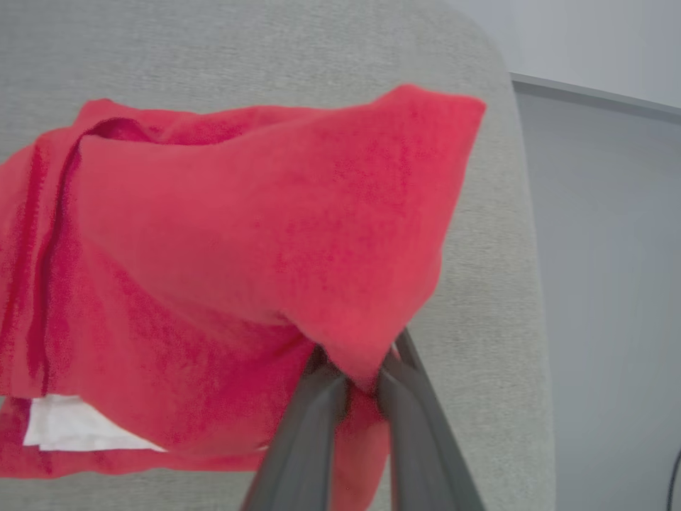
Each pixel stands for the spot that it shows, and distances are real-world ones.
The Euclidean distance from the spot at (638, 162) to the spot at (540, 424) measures 91.1 cm.
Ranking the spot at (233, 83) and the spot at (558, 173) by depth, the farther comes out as the spot at (558, 173).
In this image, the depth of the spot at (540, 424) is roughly 20.7 cm.
